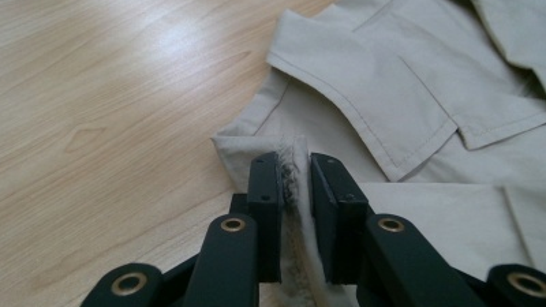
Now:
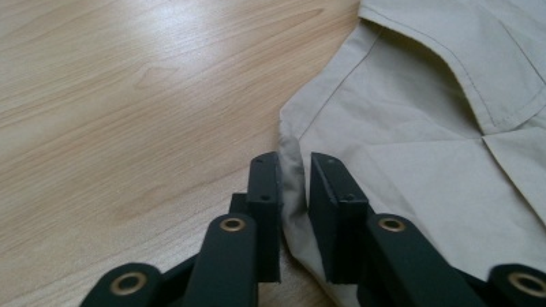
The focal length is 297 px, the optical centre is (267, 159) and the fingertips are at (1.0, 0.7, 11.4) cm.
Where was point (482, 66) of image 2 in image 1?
[377, 108]
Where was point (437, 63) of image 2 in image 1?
[335, 108]
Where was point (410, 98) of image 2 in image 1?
[319, 143]
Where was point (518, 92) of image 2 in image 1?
[417, 130]
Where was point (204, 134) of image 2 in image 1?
[123, 194]
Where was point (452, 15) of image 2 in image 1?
[349, 57]
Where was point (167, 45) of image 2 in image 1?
[97, 105]
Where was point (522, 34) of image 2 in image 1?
[425, 67]
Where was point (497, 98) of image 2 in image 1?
[395, 139]
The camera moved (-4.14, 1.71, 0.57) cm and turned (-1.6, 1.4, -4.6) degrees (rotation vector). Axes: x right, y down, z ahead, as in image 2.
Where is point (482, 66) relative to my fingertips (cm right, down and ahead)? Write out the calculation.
In image 1: (377, 108)
Lens distortion: small
Corrected for the turn = (377, 108) rotated by (1.6, -1.4, 4.6) degrees = (373, 109)
Parallax in x = 373 − 482 = -109 px
Pixels from centre = 373 − 267 = 106 px
Depth = (focal length × move right − pixels from centre × move ahead) / parallax = (297 × (-4.14) − 106 × 0.57) / (-109) = (-1229.58 − 60.42) / (-109) = -1290 / (-109) = 11.8 cm
Right of the camera = (x − centre x) × depth / focal length = (482 − 267) × 11.8 / 297 = 8.5 cm
Down from the camera = (y − centre y) × depth / focal length = (66 − 159) × 11.8 / 297 = -3.7 cm
Offset = (right, down, depth) − fingertips = (8.5, -3.7, 11.8) − (1.0, 0.7, 11.4) = (7.5, -4.4, 0.4) cm
Would the fingertips close on that exact spot? no
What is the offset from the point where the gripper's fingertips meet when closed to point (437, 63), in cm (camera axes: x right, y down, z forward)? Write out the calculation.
In image 1: (335, 108)
Lens distortion: small
Corrected for the turn = (335, 108) rotated by (1.6, -1.4, 4.6) degrees = (332, 105)
Parallax in x = 332 − 437 = -105 px
Pixels from centre = 332 − 267 = 65 px
Depth = (focal length × move right − pixels from centre × move ahead) / parallax = (297 × (-4.14) − 65 × 0.57) / (-105) = (-1229.58 − 37.05) / (-105) = -1266.63 / (-105) = 12.1 cm
Right of the camera = (x − centre x) × depth / focal length = (437 − 267) × 12.1 / 297 = 6.9 cm
Down from the camera = (y − centre y) × depth / focal length = (63 − 159) × 12.1 / 297 = -3.9 cm
Offset = (right, down, depth) − fingertips = (6.9, -3.9, 12.1) − (1.0, 0.7, 11.4) = (5.9, -4.6, 0.7) cm
Would the fingertips close on that exact spot? no
